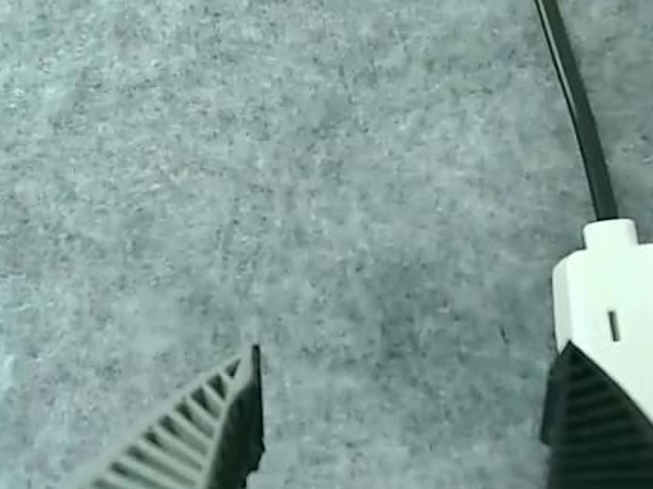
greater camera distance (point <448, 228>, point <139, 445>) ... point <448, 228>
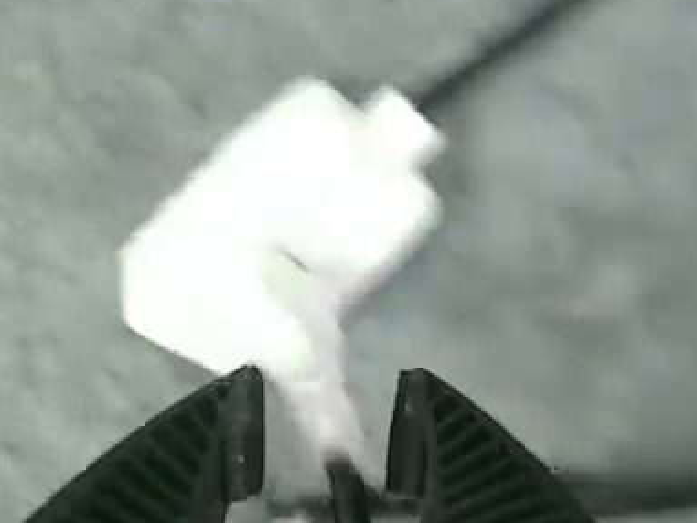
greater camera distance (point <33, 216>, point <591, 494>) ... point <591, 494>
